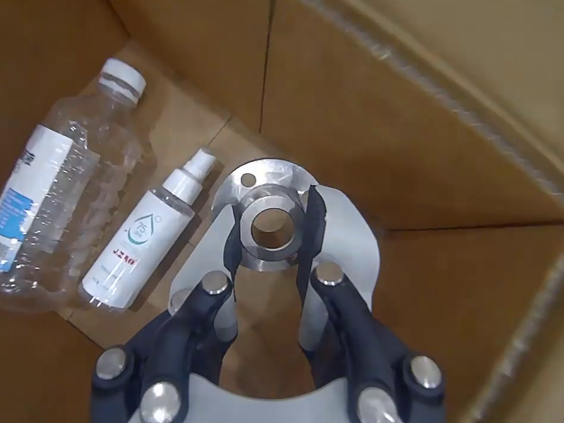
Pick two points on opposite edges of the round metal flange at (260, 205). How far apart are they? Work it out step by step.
True size: about 5.1 cm
Opposite edges: (245, 266), (273, 159)
Apparent size = sqrt((273 - 245)^2 + (266 - 159)^2) = 111 px
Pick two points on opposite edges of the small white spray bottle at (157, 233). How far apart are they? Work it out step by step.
True size: about 3.6 cm
Opposite edges: (130, 214), (172, 244)
Apparent size = sqrt((172 - 130)^2 + (244 - 214)^2) = 52 px
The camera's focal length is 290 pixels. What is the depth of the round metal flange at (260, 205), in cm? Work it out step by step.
Distance = focal length * true size / apparent size = 290 * 5.1 / 111 = 13.3 cm
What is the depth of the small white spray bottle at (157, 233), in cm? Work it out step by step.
Distance = focal length * true size / apparent size = 290 * 3.6 / 52 = 20.1 cm
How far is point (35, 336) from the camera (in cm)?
19.7
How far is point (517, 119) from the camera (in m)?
0.085
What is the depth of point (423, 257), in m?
0.170
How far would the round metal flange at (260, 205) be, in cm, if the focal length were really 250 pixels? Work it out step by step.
Distance = focal length * true size / apparent size = 250 * 5.1 / 111 = 11.5 cm
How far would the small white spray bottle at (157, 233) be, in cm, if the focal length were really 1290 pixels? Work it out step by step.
Distance = focal length * true size / apparent size = 1290 * 3.6 / 52 = 89.3 cm
